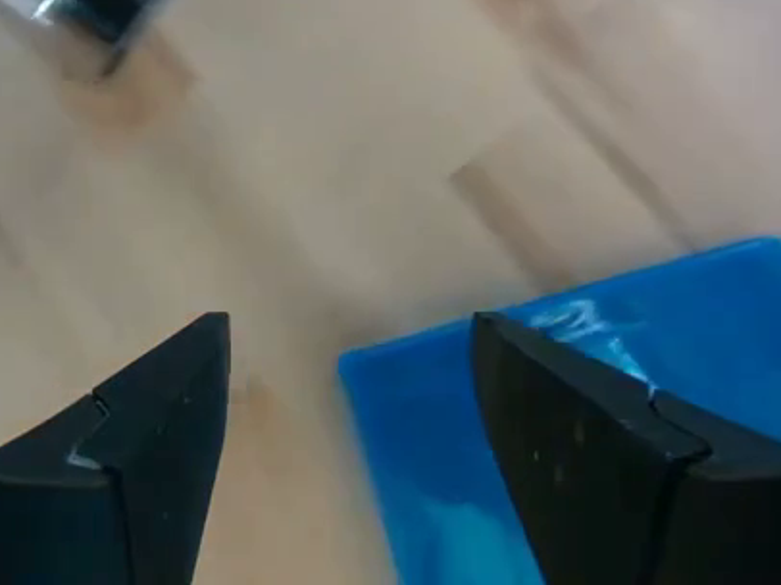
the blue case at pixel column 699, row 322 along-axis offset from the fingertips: 6.8 cm
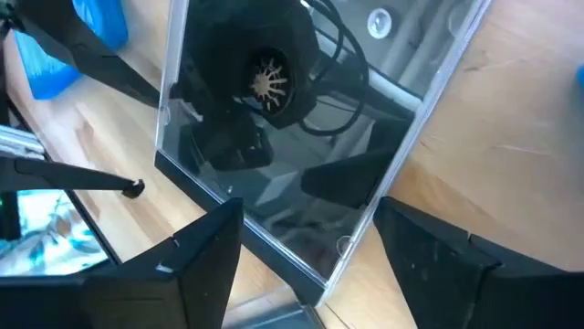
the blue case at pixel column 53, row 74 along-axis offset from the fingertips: 13.9 cm
